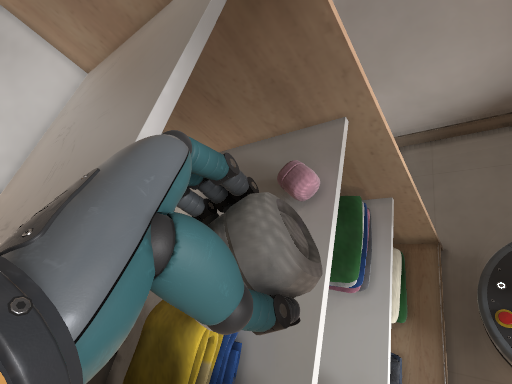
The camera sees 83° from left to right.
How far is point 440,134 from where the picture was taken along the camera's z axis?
1.385 m

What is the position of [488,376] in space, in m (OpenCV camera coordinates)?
(0.736, 0.584, 0.919)

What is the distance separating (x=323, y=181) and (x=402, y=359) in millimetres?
811

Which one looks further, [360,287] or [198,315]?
[360,287]

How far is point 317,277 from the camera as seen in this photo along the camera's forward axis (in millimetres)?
164

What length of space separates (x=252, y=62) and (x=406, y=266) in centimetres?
99.0

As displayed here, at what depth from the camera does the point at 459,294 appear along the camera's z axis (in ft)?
3.499

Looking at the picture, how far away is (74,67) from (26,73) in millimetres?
109

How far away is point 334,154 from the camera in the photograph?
2.057 feet

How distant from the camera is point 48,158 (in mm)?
462

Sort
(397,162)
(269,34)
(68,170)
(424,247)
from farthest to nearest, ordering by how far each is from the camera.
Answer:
1. (424,247)
2. (397,162)
3. (269,34)
4. (68,170)

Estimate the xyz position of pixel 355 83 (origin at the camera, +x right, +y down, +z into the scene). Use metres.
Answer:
(0.200, -0.218, 0.582)

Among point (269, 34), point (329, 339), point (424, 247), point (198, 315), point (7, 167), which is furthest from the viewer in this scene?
point (424, 247)

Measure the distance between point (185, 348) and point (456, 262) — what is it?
1107 millimetres

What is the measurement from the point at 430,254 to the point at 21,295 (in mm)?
1300

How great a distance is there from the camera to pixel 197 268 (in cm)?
9.8

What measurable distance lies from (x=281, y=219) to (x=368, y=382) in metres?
0.756

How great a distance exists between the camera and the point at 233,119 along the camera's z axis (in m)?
0.767

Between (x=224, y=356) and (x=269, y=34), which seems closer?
(x=224, y=356)

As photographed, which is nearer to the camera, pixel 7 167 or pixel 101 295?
pixel 101 295

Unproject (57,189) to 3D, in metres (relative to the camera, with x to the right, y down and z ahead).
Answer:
(-0.224, -0.003, 0.327)

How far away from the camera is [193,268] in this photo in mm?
97

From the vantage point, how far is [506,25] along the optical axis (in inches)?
36.91
